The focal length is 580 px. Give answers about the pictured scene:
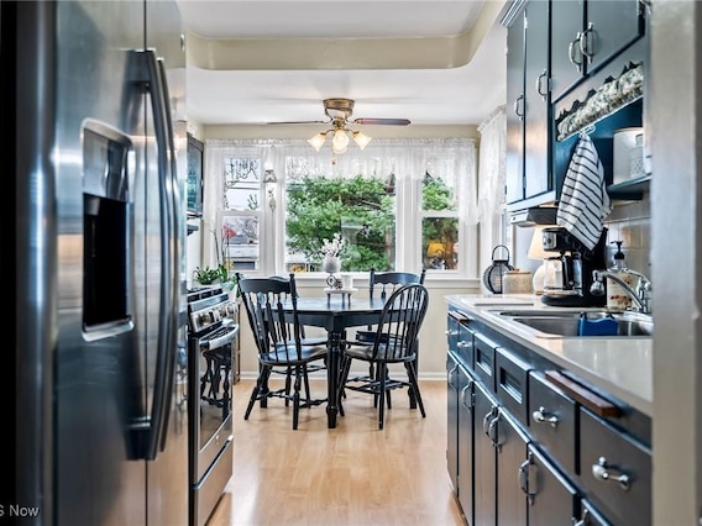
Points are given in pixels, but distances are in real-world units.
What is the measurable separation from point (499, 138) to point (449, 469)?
2.65 meters

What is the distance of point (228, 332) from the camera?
8.68 feet

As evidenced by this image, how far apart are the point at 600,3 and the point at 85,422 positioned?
1770mm

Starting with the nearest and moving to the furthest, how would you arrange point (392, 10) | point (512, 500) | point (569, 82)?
point (512, 500) → point (569, 82) → point (392, 10)

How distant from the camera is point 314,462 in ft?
10.6

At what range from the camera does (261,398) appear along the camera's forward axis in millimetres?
4166

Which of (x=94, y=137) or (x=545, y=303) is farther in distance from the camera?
(x=545, y=303)

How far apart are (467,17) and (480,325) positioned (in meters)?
2.02

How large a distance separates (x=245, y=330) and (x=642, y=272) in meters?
3.89

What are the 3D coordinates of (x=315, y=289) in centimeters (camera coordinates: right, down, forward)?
(-32, 25, 541)

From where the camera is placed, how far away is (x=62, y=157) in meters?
0.99

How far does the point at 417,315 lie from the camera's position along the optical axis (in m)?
3.98

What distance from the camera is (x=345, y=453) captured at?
3361mm

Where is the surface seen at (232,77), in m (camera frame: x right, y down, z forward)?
(-0.78, -1.23, 3.87)

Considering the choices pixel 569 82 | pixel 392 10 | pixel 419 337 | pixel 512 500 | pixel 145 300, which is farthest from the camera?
pixel 419 337

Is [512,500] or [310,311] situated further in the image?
[310,311]

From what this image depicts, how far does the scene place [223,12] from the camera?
3.29 metres

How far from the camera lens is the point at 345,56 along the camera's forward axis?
3.66m

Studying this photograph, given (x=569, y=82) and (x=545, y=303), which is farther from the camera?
(x=545, y=303)

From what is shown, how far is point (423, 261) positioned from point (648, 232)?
10.8ft

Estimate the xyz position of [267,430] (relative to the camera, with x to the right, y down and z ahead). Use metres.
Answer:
(-0.54, 1.09, 3.82)

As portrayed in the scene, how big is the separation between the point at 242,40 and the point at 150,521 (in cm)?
305

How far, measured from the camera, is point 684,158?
61 cm
